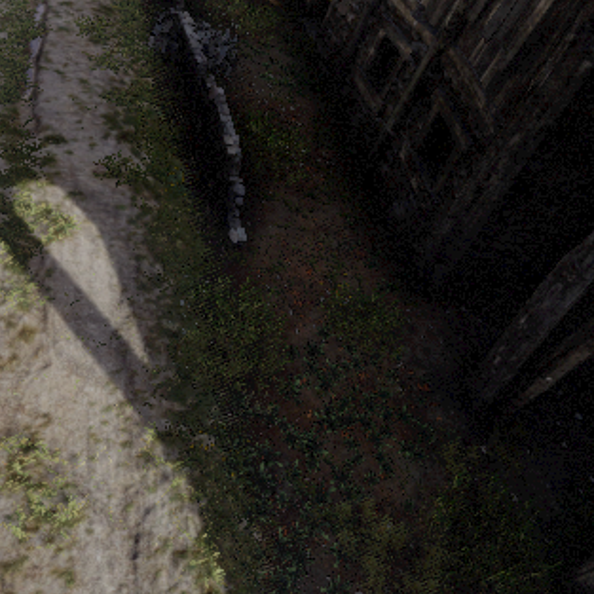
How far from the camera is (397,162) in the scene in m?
10.7

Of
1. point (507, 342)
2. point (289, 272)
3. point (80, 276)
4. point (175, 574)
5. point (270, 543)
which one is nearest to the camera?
point (175, 574)

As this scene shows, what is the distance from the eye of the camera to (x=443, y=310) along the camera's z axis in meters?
10.3

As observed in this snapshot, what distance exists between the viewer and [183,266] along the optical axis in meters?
8.56

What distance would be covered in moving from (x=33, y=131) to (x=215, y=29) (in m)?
5.46

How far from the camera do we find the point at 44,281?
303 inches

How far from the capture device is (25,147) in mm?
8770

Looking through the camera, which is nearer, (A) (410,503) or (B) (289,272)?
(A) (410,503)

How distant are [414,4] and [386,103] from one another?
1811 millimetres

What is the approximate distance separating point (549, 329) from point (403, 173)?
151 inches

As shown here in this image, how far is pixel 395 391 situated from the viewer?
8.88 metres

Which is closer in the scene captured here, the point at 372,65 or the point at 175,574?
the point at 175,574

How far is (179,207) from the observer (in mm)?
9216

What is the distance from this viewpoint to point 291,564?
23.1ft

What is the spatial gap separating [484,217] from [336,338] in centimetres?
284

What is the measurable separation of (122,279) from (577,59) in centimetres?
648

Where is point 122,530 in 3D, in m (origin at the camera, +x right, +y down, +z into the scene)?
(-1.79, 2.30, 6.53)

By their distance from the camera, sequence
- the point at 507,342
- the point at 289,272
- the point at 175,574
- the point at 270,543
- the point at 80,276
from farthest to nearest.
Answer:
the point at 289,272 > the point at 507,342 > the point at 80,276 > the point at 270,543 > the point at 175,574

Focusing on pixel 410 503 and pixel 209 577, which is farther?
pixel 410 503

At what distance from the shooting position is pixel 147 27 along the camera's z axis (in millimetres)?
11790

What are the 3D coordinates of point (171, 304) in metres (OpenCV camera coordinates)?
(-1.72, 0.06, 8.25)

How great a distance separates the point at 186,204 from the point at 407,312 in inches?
154

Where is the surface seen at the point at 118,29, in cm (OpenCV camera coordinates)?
(-364, -544, 1140)
